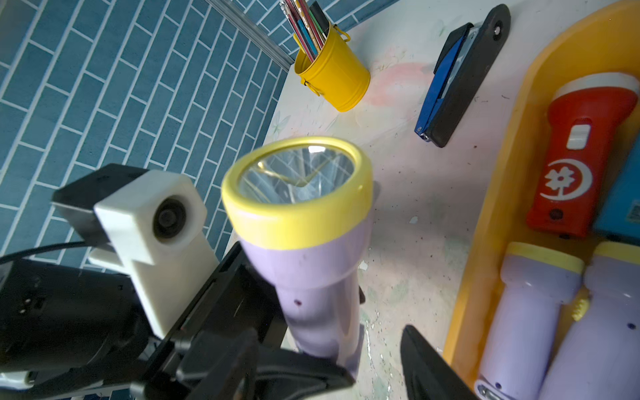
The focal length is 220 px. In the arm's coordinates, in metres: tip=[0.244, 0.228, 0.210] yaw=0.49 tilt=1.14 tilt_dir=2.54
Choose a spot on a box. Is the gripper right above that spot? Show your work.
Box: pixel (502, 173)
Where the gripper would land: (354, 335)
Offset right in the picture ≈ 0.072 m
Offset up in the picture ≈ 0.107 m
Picture right, in the arm's axes = (cos(yaw), sin(yaw)) = (cos(0.49), sin(0.49)) = (0.882, 0.471)
Picture up, in the arm's axes = (-sin(yaw), cos(yaw)) = (-0.471, 0.882)
Move = offset right × picture right + offset up × picture up = 0.072 × (0.882, 0.471) + 0.107 × (-0.471, 0.882) = (0.013, 0.128) m
Target = tip + move = (0.244, 0.228) + (0.013, 0.128) = (0.257, 0.356) m
Distance to move = √(0.013² + 0.128²) = 0.129 m
Lined up (within 0.02 m)? 0.129 ≥ 0.02, so no
